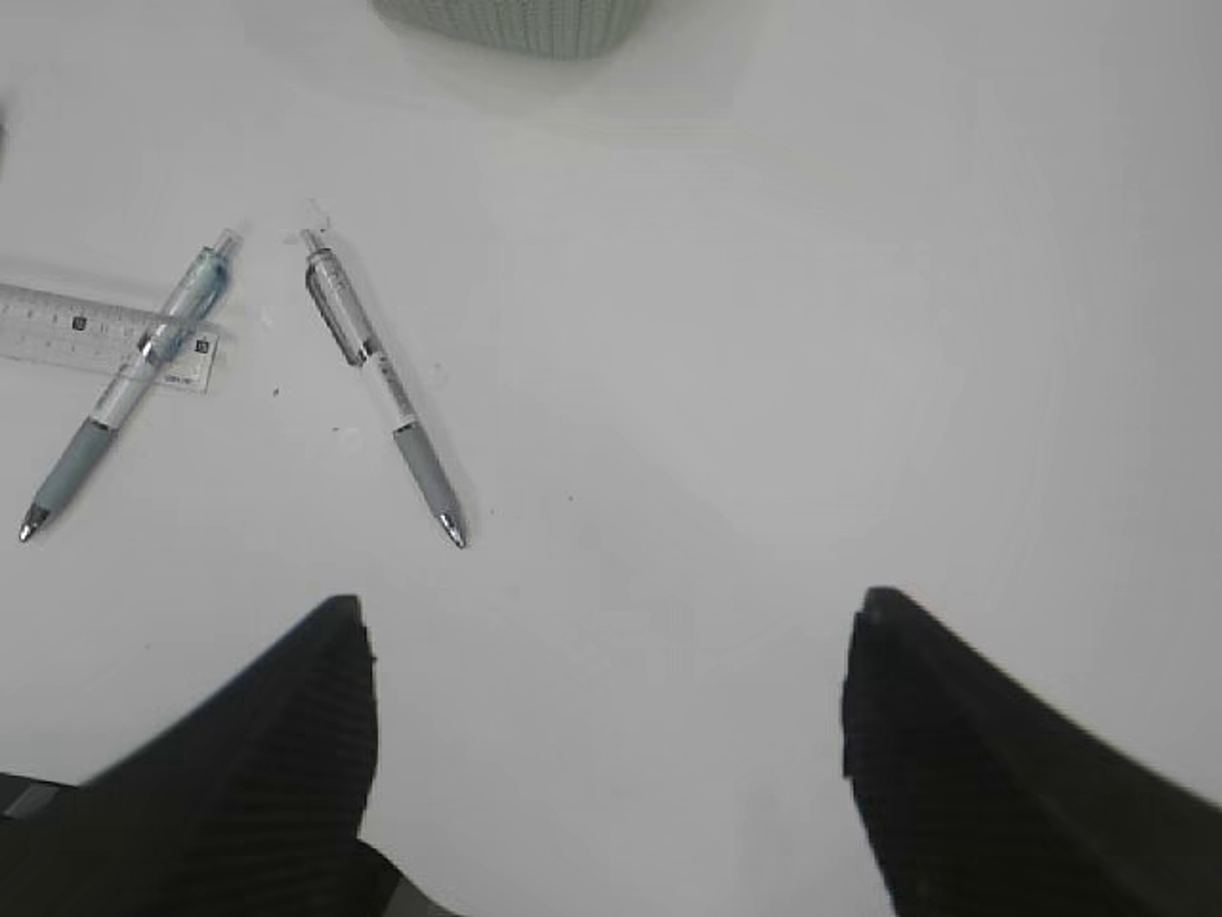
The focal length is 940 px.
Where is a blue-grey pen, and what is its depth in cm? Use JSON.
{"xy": [201, 287], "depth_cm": 39.4}
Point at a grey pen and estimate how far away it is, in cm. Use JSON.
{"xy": [329, 285], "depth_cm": 39.4}
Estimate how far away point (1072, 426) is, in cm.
40.9
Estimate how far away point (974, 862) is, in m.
0.085
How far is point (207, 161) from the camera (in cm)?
40.7
